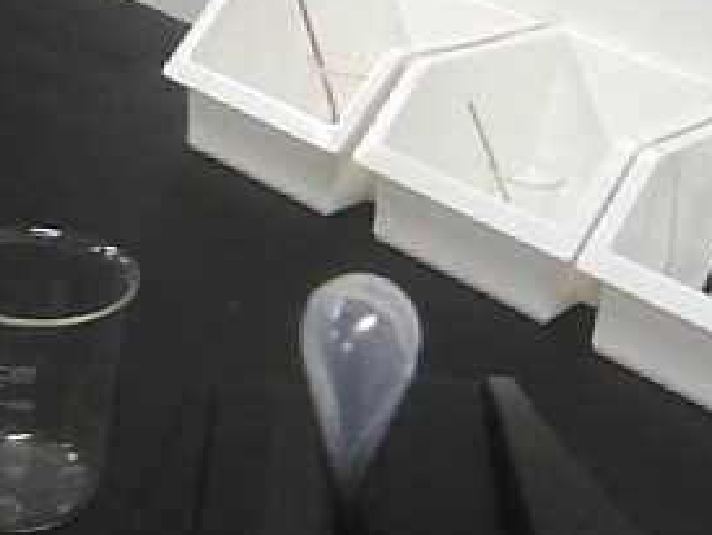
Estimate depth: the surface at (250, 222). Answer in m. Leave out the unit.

0.80

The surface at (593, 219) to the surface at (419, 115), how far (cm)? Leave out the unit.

14

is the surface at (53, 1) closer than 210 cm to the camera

Yes

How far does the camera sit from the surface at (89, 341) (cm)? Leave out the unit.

48

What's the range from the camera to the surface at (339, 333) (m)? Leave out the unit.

0.12

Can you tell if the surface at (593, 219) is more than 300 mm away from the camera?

Yes

